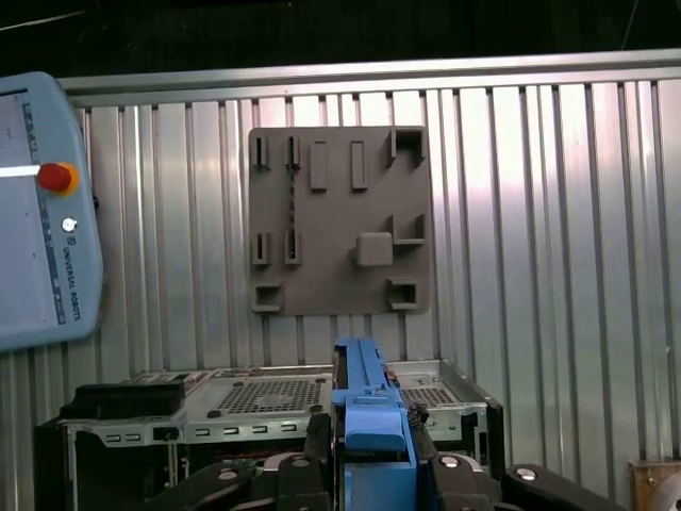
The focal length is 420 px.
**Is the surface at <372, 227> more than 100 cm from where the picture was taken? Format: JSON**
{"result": false}

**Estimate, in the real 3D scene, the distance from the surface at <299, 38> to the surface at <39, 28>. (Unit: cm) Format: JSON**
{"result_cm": 74.5}

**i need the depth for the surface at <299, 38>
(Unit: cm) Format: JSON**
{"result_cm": 131.7}

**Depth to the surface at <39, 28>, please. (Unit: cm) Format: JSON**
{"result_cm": 119.8}

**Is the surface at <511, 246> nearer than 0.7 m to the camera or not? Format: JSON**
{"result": true}

